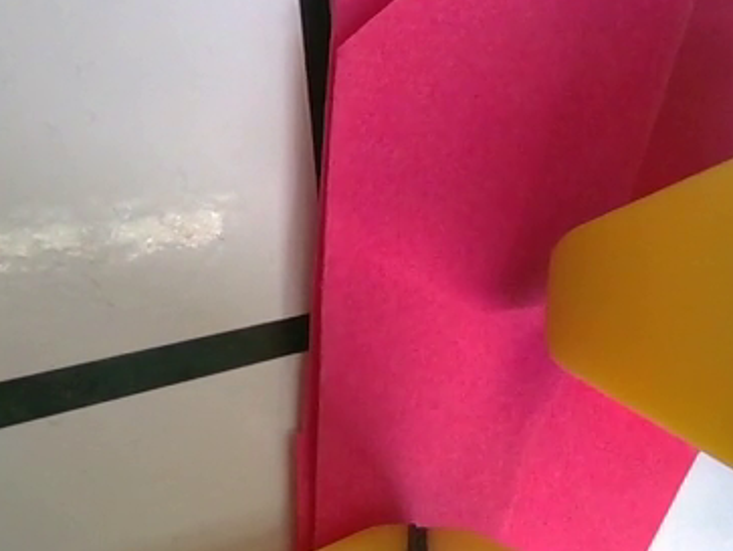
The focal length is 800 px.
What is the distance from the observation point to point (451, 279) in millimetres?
96

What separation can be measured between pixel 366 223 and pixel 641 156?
0.054 m

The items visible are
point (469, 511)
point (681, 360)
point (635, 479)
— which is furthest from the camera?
point (635, 479)

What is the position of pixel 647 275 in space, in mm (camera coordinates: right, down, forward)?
(28, 0, 79)

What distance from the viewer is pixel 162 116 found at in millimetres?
77

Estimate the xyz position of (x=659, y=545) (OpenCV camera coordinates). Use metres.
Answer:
(0.050, 0.046, 0.133)

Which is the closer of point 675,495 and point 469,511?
point 469,511

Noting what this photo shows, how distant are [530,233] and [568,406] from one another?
26mm

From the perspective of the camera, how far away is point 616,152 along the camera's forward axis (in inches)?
4.56

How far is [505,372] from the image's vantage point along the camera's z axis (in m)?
0.103

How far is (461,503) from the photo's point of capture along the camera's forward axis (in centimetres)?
10.0

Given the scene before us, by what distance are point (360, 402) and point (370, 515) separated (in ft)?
0.044

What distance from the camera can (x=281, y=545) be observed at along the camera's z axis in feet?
0.286

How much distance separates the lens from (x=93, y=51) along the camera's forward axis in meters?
0.073

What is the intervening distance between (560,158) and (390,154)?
0.095ft

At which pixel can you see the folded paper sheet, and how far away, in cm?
[511,134], 10.1 cm

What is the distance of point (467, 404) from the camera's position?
99 mm

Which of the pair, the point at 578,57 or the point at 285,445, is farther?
the point at 578,57
